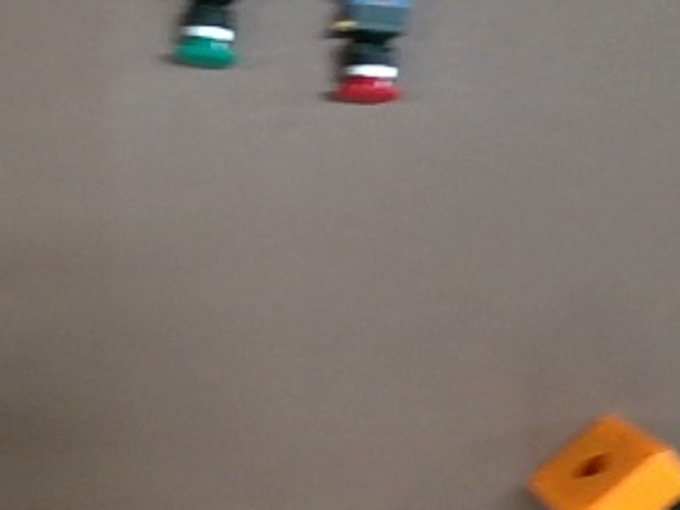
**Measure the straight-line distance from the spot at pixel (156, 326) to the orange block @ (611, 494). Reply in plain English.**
I get 30 cm.

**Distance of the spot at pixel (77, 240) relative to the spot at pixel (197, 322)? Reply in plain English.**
9 cm

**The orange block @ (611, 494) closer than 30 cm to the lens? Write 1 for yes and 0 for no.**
0

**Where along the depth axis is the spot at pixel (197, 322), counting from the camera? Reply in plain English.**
Depth: 60 cm.

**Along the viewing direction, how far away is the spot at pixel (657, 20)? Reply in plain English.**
64 cm, roughly.

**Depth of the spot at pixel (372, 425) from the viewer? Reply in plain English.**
Approximately 63 cm.

